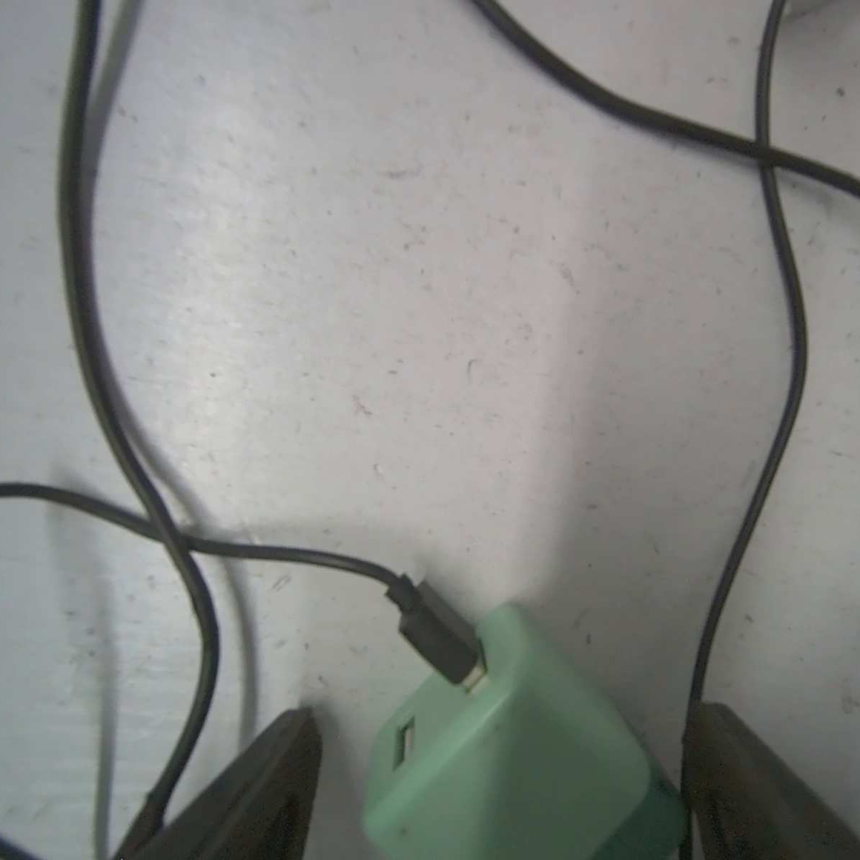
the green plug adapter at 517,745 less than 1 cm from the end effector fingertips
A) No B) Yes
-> A
